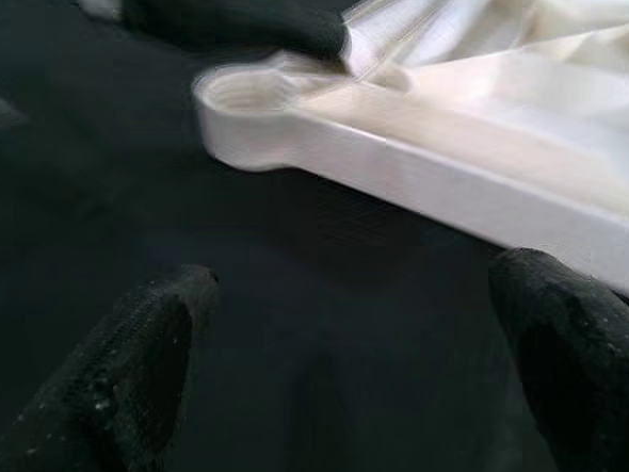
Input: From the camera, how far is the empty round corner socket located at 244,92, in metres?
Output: Approx. 0.243m
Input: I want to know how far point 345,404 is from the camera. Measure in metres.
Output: Approx. 0.158m
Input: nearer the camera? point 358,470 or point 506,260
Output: Point 506,260
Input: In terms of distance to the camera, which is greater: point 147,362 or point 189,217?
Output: Point 189,217
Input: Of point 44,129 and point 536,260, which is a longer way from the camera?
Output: Point 44,129
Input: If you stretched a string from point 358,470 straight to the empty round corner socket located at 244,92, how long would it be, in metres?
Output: Approx. 0.196m
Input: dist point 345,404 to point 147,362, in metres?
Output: Approx. 0.104m
